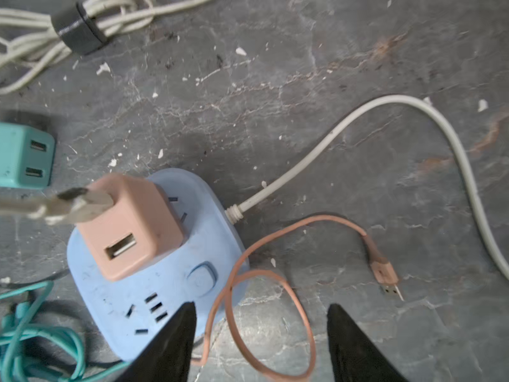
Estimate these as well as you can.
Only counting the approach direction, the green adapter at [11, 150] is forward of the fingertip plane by 7.3 cm.
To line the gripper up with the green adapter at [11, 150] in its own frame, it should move 16.8 cm to the left and 4.8 cm up.
